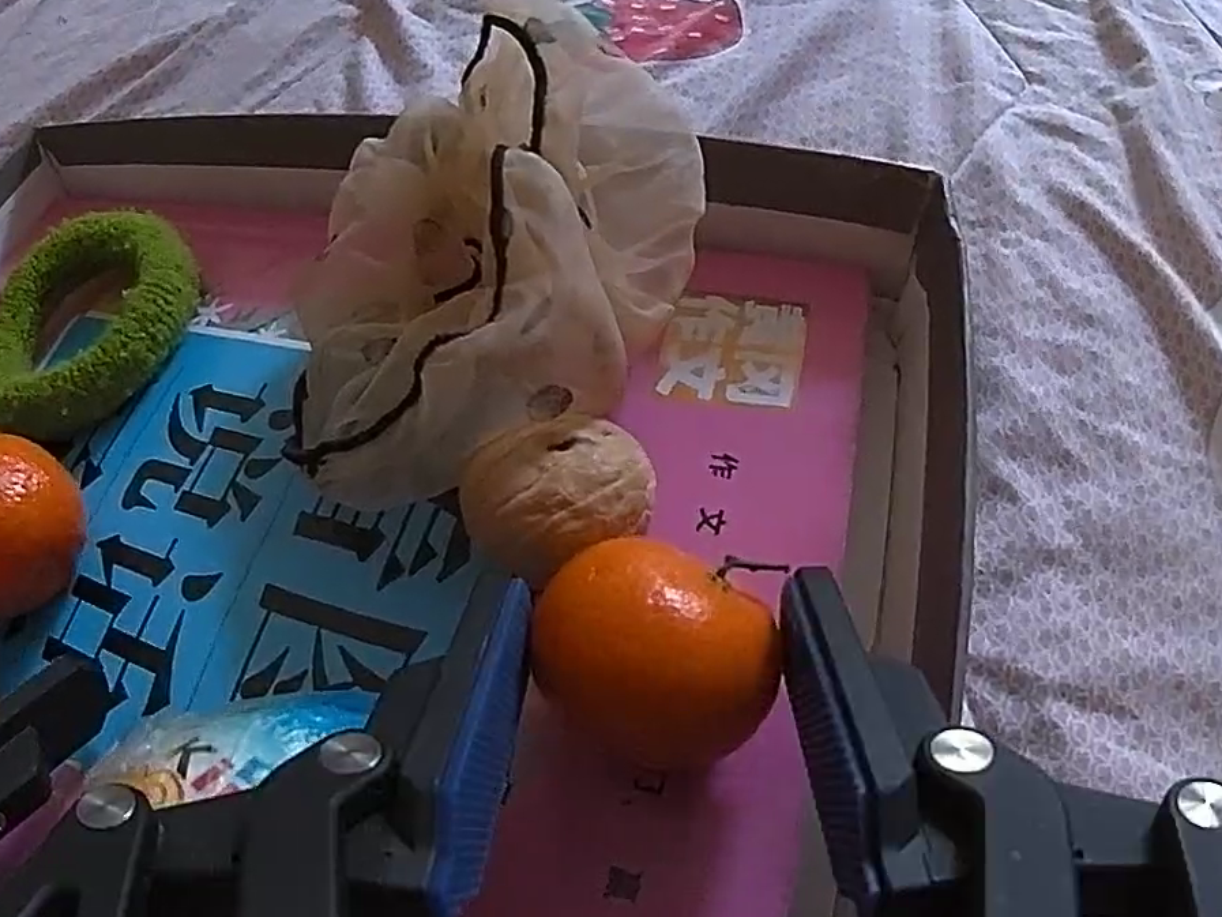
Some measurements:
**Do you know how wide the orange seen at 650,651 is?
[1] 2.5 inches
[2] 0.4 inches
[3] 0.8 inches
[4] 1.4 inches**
[4]

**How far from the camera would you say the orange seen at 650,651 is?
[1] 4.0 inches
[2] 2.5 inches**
[1]

